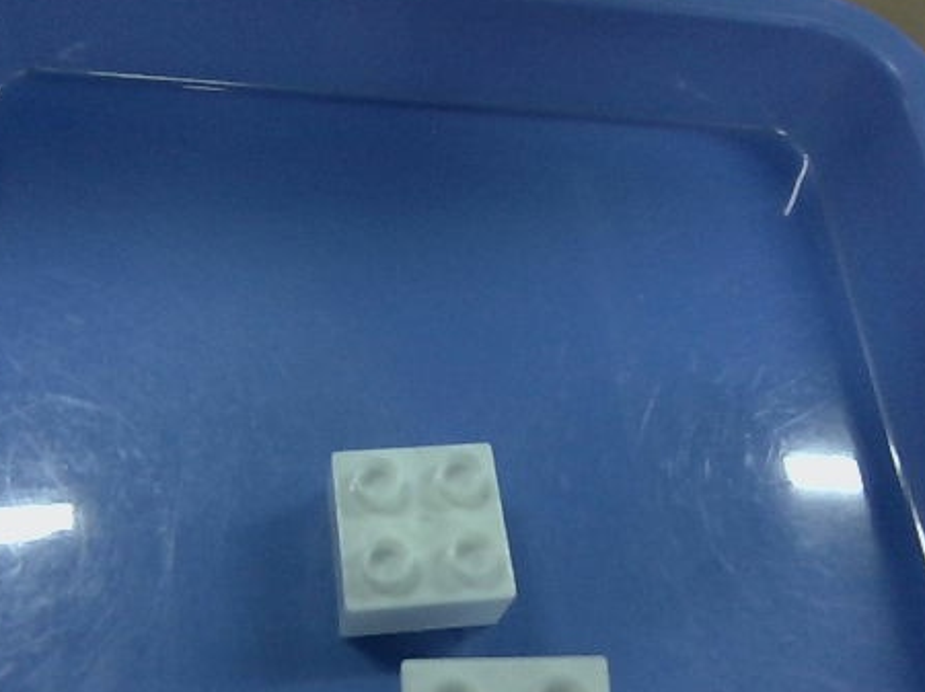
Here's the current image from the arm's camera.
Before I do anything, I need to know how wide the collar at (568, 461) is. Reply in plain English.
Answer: The camera can't see the collar from here.
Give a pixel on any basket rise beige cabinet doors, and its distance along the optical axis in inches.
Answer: I can't find the basket rise beige cabinet doors in this picture.
